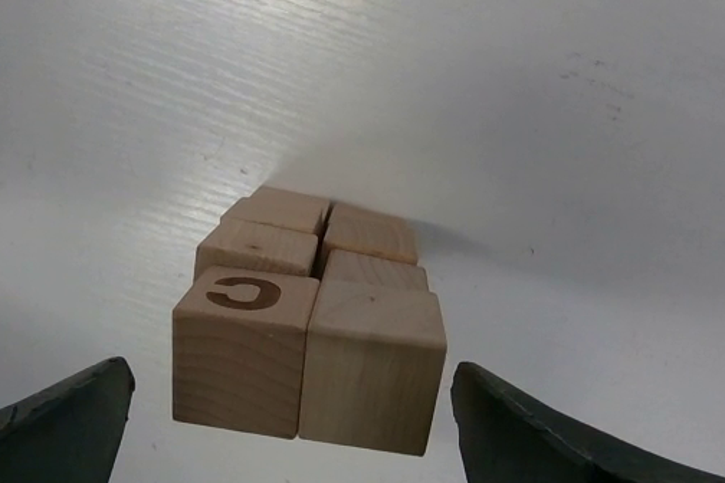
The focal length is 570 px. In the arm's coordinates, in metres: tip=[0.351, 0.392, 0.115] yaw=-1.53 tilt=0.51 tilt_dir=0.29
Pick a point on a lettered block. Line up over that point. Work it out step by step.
Lettered block: pixel (376, 337)
Going straight down, the gripper lands at: (289, 374)
Gap right in the image ≈ 0.023 m
Gap up in the image ≈ 0.022 m
Image right, in the arm's axes = (cos(yaw), sin(yaw)) = (cos(-1.53), sin(-1.53)) = (0.041, -0.999)
Image up, in the arm's axes = (-sin(yaw), cos(yaw)) = (0.999, 0.041)
Move = gap right × image right + gap up × image up = 0.023 × (0.041, -0.999) + 0.022 × (0.999, 0.041) = (0.023, -0.022) m
New position = tip + move = (0.351, 0.392) + (0.023, -0.022) = (0.374, 0.370) m
Length of the move = √(0.023² + (-0.022)²) = 0.032 m
Lined up to begin with (within 0.02 m)? 0.032 ≥ 0.02, so no
